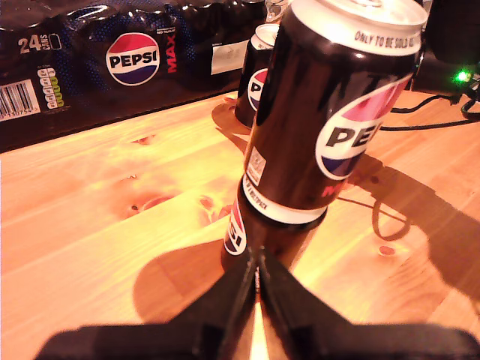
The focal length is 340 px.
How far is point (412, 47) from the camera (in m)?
0.138
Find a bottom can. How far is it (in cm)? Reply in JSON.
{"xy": [252, 230], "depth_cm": 22.9}
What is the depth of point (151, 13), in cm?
35.1
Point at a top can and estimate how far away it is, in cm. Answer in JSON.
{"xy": [376, 26], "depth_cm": 12.9}
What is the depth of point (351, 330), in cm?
5.6
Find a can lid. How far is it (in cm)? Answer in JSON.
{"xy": [265, 31], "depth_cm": 37.4}
